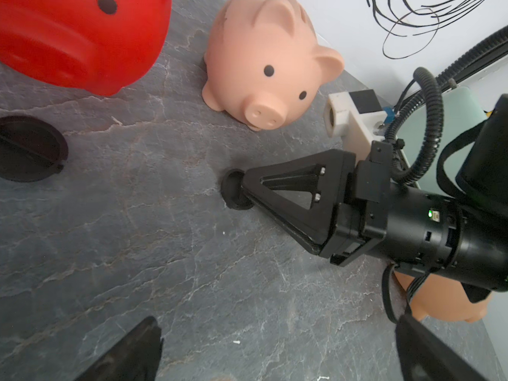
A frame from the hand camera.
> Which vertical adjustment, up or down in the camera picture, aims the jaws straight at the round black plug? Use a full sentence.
To point right at the round black plug, the image-frame shift for the gripper is up.
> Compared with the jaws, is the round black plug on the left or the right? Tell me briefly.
The round black plug lies to the gripper's left.
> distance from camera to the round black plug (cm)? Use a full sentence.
Seen from the camera, the round black plug lies at a depth of 13.3 centimeters.
